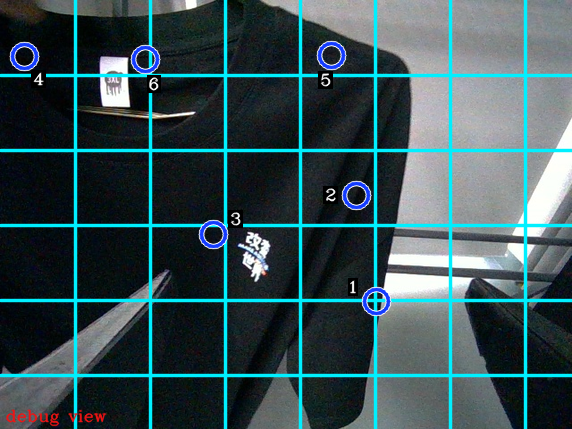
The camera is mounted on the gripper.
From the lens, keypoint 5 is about 23.8 cm away.
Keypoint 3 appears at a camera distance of 29.4 cm.
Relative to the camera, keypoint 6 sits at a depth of 23.5 cm.
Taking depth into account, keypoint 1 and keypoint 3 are 16.7 cm apart.
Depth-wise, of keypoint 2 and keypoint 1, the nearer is keypoint 2.
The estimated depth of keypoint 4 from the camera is 23.3 cm.
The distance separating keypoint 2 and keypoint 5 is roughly 10.9 cm.
